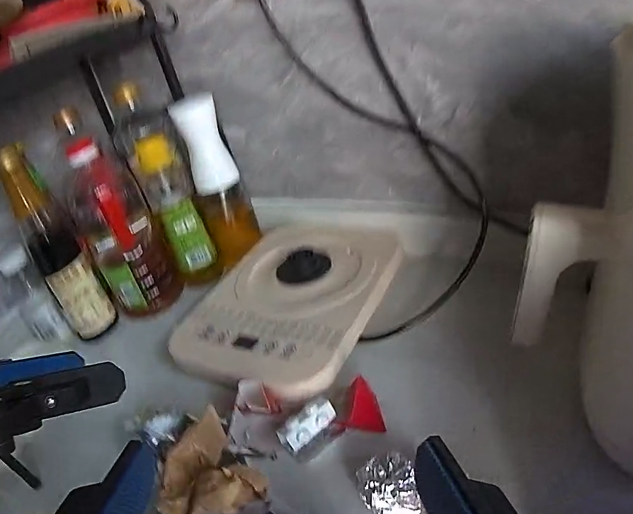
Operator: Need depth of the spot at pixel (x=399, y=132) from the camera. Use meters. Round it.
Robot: 0.41 meters.
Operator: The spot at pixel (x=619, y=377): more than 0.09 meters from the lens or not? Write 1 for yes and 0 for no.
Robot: 1
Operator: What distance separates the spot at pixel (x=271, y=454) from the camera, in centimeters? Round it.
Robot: 29 centimeters.
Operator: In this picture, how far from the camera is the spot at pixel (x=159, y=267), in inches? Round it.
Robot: 18 inches.
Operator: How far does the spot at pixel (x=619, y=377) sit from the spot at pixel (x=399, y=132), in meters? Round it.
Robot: 0.30 meters.
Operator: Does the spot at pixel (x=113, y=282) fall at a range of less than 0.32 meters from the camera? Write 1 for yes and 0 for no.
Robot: 0
